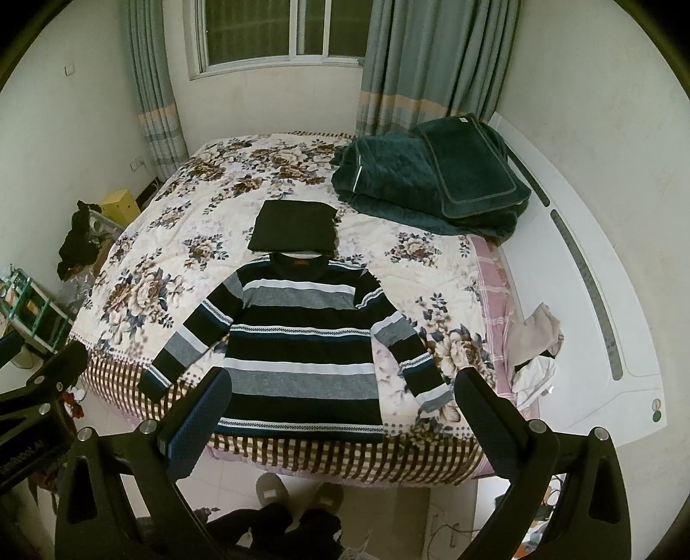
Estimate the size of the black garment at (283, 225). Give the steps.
Real span ≈ 30.4 cm
Edges: (254, 225), (334, 227)
Apparent span = √((334 − 254)² + (227 − 225)²) = 80 px
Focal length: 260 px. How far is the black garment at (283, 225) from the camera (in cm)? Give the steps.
Depth = focal length × real span / apparent span = 260 × 30.4 / 80 = 98.8 cm
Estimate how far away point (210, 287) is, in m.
0.827
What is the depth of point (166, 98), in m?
1.257
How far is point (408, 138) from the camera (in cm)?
109.6
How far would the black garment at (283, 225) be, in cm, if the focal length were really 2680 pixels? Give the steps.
Depth = focal length × real span / apparent span = 2680 × 30.4 / 80 = 1018.4 cm
